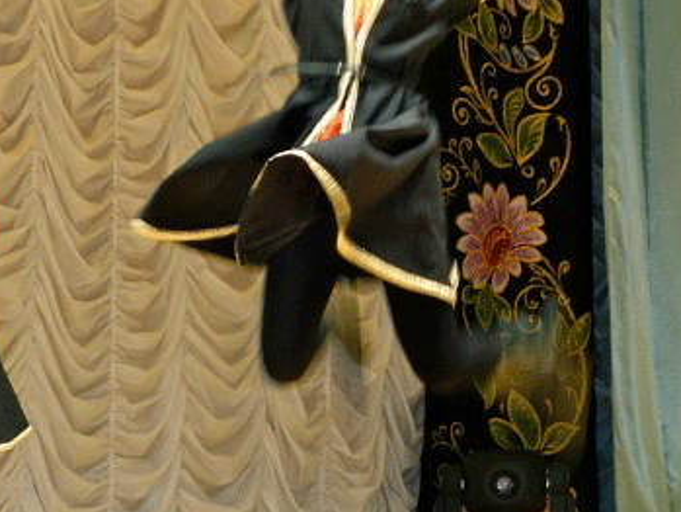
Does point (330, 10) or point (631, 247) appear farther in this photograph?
point (631, 247)

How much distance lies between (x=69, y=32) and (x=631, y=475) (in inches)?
96.7

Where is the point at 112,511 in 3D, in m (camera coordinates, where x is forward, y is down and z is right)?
(10.33, 0.78, -0.70)

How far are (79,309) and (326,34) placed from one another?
4.50 metres

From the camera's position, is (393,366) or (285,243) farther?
(393,366)

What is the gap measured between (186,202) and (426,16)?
1.75ft

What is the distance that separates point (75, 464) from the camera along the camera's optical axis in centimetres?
1027

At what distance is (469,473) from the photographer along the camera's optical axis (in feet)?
35.2

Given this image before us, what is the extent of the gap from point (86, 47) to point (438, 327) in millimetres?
4725

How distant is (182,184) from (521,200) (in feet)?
18.2

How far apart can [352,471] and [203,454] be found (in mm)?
659

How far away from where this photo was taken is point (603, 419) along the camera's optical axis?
11596mm

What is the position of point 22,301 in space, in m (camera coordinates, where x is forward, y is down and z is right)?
(10.16, 0.14, -0.96)

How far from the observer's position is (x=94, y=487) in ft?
33.7

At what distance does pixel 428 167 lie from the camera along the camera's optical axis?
5.85 m

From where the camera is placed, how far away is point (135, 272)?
34.5 feet

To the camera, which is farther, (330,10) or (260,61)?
(260,61)

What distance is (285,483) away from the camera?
1086cm

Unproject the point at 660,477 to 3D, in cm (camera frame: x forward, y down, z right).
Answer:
(1124, 74, 106)

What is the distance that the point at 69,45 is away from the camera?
1040cm

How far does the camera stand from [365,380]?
1112cm
